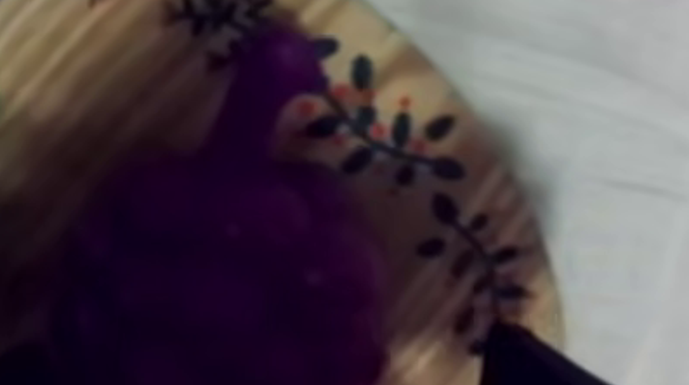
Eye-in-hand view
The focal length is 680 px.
Depth reading at pixel (x=637, y=293)? Tell me briefly.
It's roughly 186 millimetres from the lens.
Depth reading at pixel (x=249, y=92)? Tell me briefly.
It's roughly 116 millimetres from the lens.
Depth reading at pixel (x=592, y=179)? Tell me briefly.
It's roughly 171 millimetres from the lens.
Depth reading at pixel (x=183, y=96)? Tell me briefly.
It's roughly 131 millimetres from the lens.
Depth reading at pixel (x=52, y=234)? Tell me briefly.
It's roughly 131 millimetres from the lens.
Depth reading at pixel (x=467, y=200)? Tell me briefly.
It's roughly 154 millimetres from the lens.
